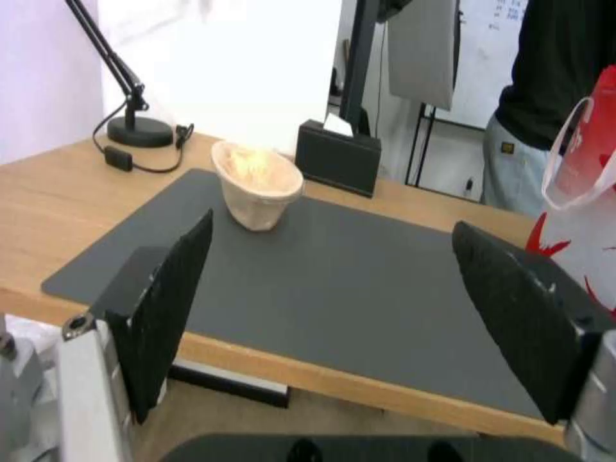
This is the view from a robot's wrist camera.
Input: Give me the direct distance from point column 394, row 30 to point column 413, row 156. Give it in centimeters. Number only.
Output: 121.6
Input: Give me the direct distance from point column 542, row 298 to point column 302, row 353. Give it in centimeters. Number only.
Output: 26.1
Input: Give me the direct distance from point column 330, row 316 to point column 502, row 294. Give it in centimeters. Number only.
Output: 29.0
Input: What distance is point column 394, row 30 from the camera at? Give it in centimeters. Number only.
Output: 175.6
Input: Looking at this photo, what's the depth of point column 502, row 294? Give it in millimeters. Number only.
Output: 101
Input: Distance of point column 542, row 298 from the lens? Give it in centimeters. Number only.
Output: 8.6
